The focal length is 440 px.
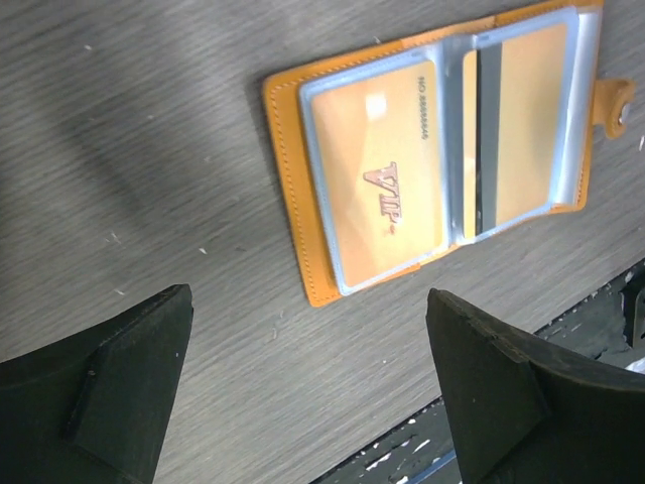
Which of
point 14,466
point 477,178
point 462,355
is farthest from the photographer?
point 477,178

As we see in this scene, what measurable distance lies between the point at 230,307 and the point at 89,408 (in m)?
0.106

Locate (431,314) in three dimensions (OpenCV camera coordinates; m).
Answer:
(0.037, 0.024, 0.148)

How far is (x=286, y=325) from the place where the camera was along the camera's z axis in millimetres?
205

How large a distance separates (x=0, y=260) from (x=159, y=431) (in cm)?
8.2

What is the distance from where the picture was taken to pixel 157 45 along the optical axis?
0.136 m

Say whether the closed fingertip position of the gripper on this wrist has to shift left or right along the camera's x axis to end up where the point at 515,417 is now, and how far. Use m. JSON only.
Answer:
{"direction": "right", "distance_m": 0.044}

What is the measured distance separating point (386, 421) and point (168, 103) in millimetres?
220

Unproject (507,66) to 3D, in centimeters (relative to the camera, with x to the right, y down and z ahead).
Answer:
(7.4, -7.1, 17.5)

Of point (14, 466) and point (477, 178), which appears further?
point (477, 178)

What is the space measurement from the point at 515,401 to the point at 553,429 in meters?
0.014

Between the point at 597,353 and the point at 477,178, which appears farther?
the point at 597,353

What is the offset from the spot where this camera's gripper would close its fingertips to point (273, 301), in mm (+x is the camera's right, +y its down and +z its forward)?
(-16, 8, 46)

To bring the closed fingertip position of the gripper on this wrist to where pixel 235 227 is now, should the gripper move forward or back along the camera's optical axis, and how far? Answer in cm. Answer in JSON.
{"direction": "forward", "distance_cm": 2.3}

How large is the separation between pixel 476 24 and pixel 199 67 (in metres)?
0.110

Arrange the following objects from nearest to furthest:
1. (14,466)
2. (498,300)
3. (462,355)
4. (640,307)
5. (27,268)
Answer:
(14,466) < (462,355) < (27,268) < (498,300) < (640,307)

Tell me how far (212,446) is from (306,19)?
200mm

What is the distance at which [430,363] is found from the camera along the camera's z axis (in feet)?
0.857

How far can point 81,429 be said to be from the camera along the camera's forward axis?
7.9 cm

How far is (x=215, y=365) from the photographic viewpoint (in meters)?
0.198

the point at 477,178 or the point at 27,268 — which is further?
the point at 477,178

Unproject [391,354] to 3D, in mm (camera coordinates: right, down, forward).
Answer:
(38, 63, 243)

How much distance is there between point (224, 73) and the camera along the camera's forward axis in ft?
0.482

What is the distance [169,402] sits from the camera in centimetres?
12.7

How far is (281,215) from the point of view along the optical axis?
179mm

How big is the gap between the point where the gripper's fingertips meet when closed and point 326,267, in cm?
4.5

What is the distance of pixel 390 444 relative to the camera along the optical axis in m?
0.281
